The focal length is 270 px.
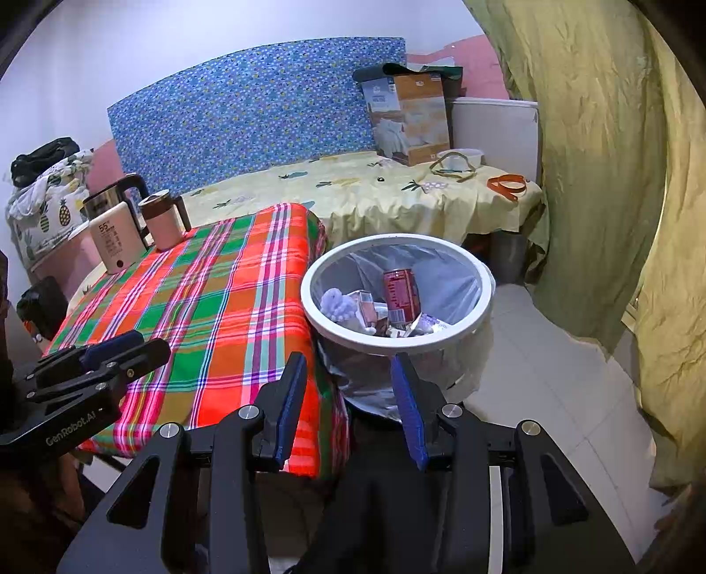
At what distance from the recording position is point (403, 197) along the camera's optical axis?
788 mm

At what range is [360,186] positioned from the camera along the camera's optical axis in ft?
3.12

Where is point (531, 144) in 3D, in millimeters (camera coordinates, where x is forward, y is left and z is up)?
(773, -747, 599)

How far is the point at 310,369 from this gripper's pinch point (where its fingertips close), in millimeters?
133

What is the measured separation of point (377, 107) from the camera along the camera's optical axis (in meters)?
1.23

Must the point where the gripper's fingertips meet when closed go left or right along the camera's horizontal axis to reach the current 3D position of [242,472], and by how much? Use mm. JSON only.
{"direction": "left", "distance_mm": 26}

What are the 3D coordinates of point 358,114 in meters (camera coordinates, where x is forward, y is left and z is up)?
(1.401, -0.084, 1.101)

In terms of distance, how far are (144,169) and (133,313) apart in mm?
1473

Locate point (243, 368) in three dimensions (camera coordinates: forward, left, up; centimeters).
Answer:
(24.4, 10.0, -7.3)

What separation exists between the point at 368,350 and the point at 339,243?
1.866 feet

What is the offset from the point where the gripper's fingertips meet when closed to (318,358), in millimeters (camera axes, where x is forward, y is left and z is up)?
(166, 31, -35)

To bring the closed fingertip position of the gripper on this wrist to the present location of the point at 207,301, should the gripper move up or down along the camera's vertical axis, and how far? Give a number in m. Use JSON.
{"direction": "up", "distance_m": 0.026}

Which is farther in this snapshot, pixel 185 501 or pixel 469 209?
pixel 469 209

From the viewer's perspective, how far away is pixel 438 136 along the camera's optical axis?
1.21 meters

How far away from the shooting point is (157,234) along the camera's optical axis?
0.52 m

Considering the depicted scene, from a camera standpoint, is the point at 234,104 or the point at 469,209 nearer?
the point at 469,209

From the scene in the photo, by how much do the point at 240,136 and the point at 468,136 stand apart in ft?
4.18

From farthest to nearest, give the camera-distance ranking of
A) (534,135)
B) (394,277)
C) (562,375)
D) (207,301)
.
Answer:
(534,135) > (562,375) > (394,277) > (207,301)

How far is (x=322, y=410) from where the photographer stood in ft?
0.79

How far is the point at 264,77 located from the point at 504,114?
4.193 ft

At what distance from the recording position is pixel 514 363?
74.6cm

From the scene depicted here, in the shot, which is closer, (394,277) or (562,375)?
(394,277)

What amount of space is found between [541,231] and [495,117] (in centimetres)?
55.8

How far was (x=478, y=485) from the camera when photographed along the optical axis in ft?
0.15

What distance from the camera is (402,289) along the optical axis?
40.2cm

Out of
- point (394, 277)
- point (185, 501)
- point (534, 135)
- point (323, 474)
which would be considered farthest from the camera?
point (534, 135)

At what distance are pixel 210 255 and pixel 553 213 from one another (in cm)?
112.3
